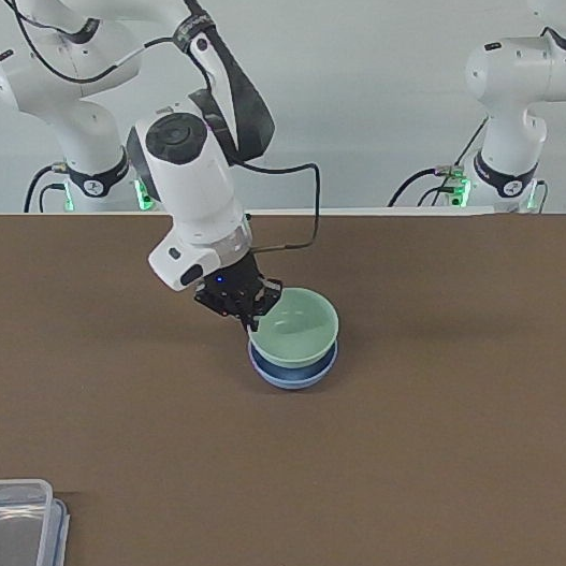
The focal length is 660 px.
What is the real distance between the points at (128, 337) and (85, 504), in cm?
28.3
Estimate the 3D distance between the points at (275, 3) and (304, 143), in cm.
41.0
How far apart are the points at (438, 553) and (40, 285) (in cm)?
78.3
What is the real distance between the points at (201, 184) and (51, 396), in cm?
47.3
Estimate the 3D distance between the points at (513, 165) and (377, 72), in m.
0.59
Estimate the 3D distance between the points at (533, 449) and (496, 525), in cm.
13.6
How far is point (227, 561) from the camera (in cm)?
86.7
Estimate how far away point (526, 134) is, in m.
1.22
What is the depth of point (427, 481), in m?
0.94
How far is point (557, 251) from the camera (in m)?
1.20
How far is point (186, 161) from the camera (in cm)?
70.2
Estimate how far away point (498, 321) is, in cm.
110.8
